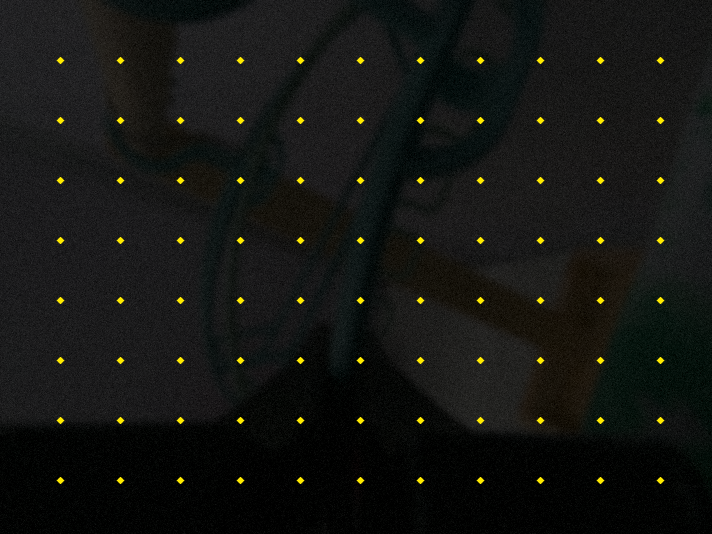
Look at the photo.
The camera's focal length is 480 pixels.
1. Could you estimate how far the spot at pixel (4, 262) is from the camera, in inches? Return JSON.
{"answer_in": 33.1}
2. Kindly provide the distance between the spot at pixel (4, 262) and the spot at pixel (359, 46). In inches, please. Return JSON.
{"answer_in": 30.5}
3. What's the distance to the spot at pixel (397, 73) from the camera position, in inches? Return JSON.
{"answer_in": 18.4}
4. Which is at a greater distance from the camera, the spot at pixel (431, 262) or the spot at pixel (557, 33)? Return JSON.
{"answer": "spot at pixel (431, 262)"}
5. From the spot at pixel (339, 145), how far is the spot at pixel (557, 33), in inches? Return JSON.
{"answer_in": 12.4}
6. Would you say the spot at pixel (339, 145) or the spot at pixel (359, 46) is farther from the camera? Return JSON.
{"answer": "spot at pixel (339, 145)"}
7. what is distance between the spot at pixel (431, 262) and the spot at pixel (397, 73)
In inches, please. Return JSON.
{"answer_in": 7.6}
